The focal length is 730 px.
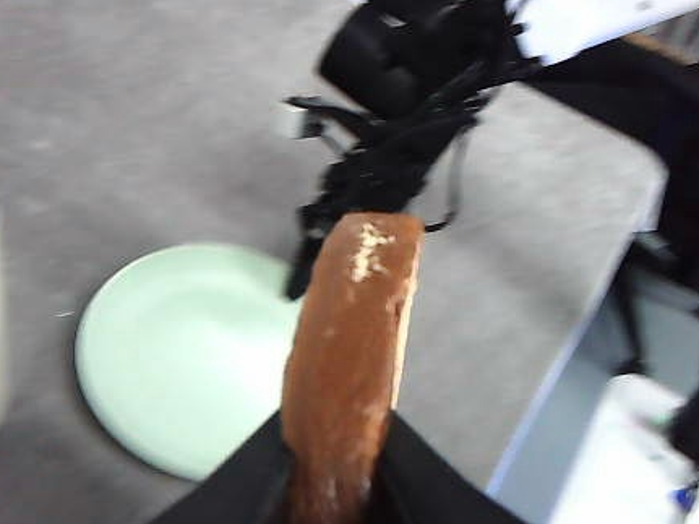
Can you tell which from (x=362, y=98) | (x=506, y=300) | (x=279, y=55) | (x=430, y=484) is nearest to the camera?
(x=430, y=484)

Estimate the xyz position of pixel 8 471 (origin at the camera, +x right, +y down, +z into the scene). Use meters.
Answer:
(-0.211, 0.130, 0.454)

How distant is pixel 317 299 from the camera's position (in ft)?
0.364

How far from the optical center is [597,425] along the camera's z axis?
0.589 metres

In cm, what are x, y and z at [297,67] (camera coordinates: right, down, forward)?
(-6.3, -23.8, 90.1)

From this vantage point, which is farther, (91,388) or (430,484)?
(91,388)

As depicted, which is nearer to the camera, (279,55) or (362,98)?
(362,98)

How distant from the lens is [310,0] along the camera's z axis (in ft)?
3.416

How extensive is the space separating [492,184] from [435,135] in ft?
1.010

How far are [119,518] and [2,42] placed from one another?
57.0 cm

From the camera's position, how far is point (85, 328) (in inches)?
20.70

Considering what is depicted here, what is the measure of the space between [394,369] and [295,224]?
0.588m

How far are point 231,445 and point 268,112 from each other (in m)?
0.433

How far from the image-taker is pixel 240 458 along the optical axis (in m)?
0.103

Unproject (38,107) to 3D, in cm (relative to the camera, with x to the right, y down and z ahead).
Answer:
(-30.7, -15.2, 72.5)

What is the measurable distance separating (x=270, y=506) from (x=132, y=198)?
605 mm

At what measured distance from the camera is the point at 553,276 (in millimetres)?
720

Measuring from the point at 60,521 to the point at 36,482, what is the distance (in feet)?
0.101

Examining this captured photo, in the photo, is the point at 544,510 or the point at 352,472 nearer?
the point at 352,472

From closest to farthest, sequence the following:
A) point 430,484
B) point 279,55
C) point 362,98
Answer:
point 430,484
point 362,98
point 279,55

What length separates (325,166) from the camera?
2.515ft

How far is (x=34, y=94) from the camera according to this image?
0.739 metres

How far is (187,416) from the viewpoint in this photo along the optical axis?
0.501 m
